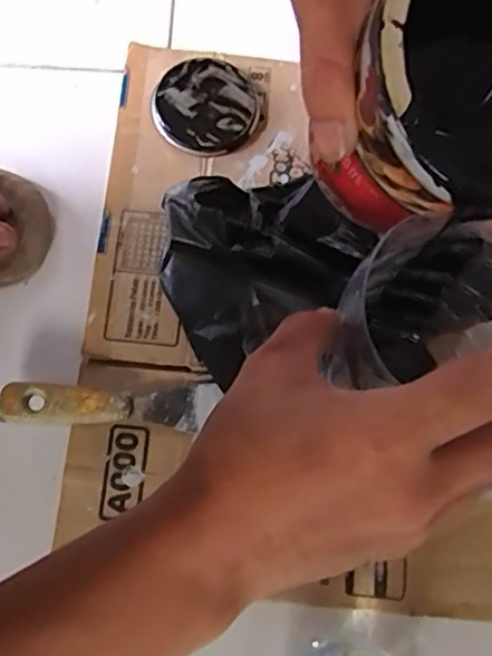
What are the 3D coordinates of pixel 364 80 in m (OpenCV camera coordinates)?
(0.038, -0.080, 0.207)

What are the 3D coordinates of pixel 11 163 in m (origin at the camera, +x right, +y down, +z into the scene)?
(-0.190, -0.133, 0.501)

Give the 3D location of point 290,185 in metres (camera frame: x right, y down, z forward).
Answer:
(0.033, -0.106, 0.470)

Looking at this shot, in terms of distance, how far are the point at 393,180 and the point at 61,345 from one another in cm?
29.6

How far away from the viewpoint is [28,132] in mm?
511

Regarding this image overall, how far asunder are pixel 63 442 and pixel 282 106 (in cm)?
32.2

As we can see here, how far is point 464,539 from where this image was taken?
419 millimetres

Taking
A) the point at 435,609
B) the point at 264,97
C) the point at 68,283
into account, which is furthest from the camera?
the point at 264,97

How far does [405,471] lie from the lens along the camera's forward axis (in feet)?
0.63

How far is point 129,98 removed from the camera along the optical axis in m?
0.52

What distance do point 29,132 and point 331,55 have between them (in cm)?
37.1

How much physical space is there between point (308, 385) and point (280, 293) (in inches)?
5.25

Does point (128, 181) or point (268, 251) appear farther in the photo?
point (128, 181)

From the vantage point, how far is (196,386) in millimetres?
444

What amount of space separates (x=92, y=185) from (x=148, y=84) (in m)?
0.10

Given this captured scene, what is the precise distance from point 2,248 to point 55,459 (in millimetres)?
160

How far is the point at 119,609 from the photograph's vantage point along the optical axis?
18.8 cm

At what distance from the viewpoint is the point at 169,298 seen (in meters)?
0.46

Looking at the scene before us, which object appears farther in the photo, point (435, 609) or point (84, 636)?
point (435, 609)

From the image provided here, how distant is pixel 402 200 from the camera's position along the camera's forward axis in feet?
0.79

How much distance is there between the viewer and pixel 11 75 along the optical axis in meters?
0.52

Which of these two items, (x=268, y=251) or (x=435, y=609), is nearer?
(x=268, y=251)

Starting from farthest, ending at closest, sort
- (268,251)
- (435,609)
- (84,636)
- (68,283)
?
1. (68,283)
2. (435,609)
3. (268,251)
4. (84,636)
